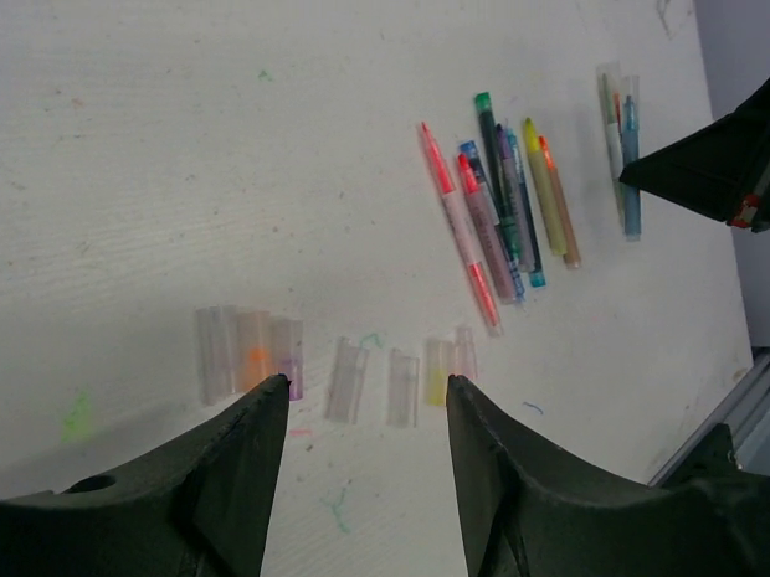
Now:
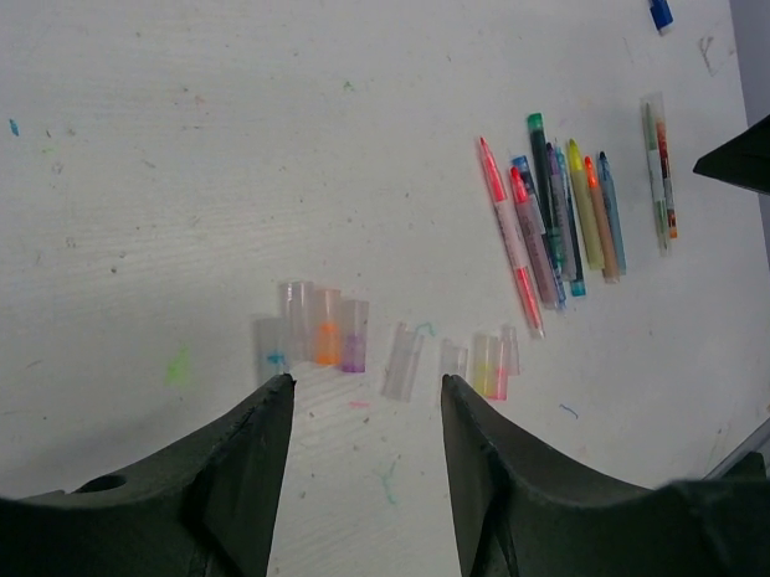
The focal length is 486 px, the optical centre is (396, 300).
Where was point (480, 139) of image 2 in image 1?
[421, 125]
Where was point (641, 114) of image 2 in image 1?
[598, 86]
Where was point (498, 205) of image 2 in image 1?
[446, 197]
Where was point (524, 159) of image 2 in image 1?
[473, 144]
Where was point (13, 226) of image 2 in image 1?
out of view
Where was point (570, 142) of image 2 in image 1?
[526, 120]
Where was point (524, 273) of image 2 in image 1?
[478, 269]
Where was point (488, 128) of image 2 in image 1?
[431, 112]
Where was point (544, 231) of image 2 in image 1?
[498, 221]
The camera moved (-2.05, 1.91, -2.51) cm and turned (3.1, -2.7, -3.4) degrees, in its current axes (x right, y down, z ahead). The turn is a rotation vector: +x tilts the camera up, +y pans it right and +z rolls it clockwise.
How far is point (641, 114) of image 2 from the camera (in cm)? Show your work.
Match in image 1: (598, 86)
Lens distortion: small
With the camera's turn undone = (598, 86) rotated by (-3.1, 2.7, 3.4) degrees = (632, 125)
Parallax in y = 125 - 114 = 11 px
Pixels from centre = 125 - 300 = -175 px
Depth = (focal length * move down - pixels from centre * move ahead) / parallax = (486 * 1.91 - (-175) * (-2.51)) / 11 = (928.26 - 439.25) / 11 = 489.01 / 11 = 44.5 cm
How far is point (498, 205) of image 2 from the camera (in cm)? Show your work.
Match in image 1: (446, 197)
Lens distortion: small
With the camera's turn undone = (446, 197) rotated by (-3.1, 2.7, 3.4) degrees = (474, 227)
Parallax in x = 474 - 498 = -24 px
Pixels from centre = 474 - 396 = 78 px
Depth = (focal length * move right - pixels from centre * move ahead) / parallax = (486 * (-2.05) - 78 * (-2.51)) / (-24) = (-996.3 - (-195.78)) / (-24) = -800.52 / (-24) = 33.4 cm
